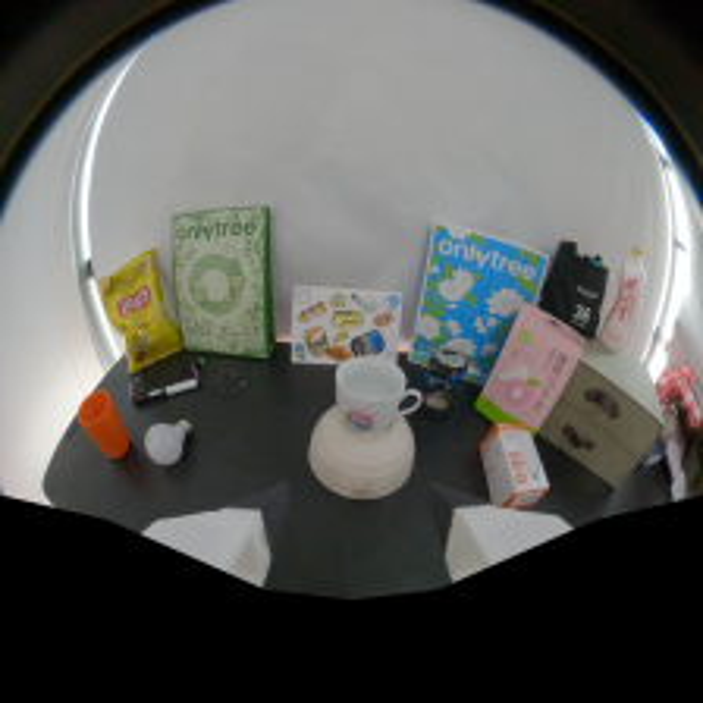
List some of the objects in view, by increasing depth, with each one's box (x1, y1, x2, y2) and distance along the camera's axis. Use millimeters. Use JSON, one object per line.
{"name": "white orange box", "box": [480, 424, 549, 508], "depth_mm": 279}
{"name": "white light bulb", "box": [144, 421, 191, 464], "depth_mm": 281}
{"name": "white bowl", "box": [308, 405, 414, 499], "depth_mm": 295}
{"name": "white cup", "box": [336, 358, 424, 433], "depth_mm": 329}
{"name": "pink green package", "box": [474, 301, 587, 433], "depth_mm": 364}
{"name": "yellow chip bag", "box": [97, 248, 182, 373], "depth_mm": 416}
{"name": "blue floral box", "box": [408, 220, 549, 386], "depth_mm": 423}
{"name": "green onlytree box", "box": [173, 204, 276, 358], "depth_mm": 430}

